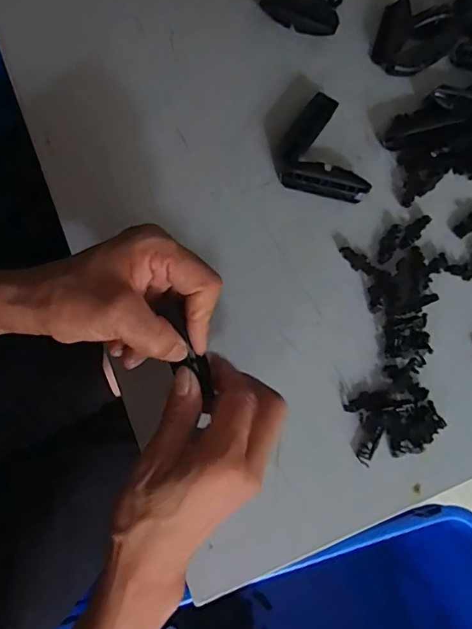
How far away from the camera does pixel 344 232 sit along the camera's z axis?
410 mm

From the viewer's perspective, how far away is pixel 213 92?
42.4cm

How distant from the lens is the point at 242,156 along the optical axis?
410mm

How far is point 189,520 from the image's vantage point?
266 mm

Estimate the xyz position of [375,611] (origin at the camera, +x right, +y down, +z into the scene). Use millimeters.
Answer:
(218, 476, 855)

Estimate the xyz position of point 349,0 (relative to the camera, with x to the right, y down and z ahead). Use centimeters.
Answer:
(10.1, -29.0, 45.1)

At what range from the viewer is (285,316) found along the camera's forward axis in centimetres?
38.6

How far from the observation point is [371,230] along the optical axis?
0.42 m

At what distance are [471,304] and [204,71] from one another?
0.977 ft

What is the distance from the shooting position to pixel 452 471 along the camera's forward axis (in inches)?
15.10

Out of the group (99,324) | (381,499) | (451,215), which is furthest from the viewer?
(451,215)

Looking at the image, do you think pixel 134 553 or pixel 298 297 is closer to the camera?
pixel 134 553

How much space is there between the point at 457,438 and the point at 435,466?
0.03 m

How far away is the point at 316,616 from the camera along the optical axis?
2.825 ft

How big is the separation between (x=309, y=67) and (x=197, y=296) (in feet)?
0.94

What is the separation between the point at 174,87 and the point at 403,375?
0.995 feet

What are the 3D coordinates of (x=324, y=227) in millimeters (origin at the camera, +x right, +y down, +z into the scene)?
(69, -72, 408)

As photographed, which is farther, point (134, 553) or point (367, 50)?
point (367, 50)

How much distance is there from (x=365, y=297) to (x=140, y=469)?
0.740 feet

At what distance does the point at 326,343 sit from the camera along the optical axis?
15.37 inches

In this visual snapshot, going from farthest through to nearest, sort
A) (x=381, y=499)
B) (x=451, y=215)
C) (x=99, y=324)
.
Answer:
1. (x=451, y=215)
2. (x=381, y=499)
3. (x=99, y=324)

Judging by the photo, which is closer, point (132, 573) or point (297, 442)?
point (132, 573)

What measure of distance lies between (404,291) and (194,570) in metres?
0.26
